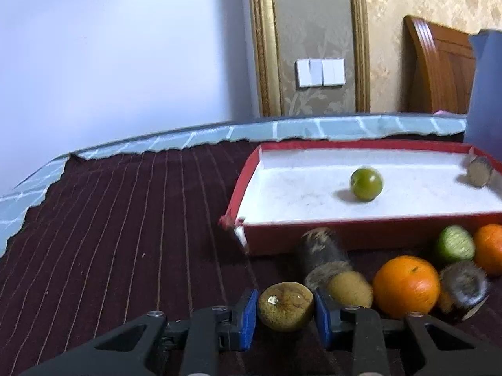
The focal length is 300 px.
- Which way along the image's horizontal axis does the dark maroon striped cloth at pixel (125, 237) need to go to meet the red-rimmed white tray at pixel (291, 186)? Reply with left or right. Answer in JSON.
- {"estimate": "right"}
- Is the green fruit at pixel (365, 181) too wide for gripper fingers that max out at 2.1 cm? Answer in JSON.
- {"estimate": true}
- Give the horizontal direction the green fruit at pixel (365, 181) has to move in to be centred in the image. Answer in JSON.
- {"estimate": "left"}
